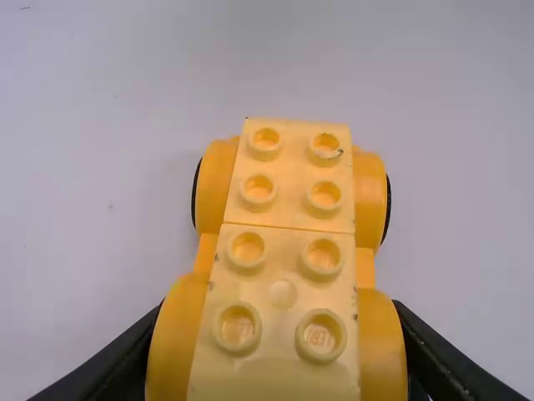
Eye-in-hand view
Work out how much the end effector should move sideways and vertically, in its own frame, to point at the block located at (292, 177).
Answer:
right by 4 millimeters and up by 42 millimeters
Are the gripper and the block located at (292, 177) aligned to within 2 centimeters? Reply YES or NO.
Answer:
NO
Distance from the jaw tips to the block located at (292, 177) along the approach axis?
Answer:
8 millimeters
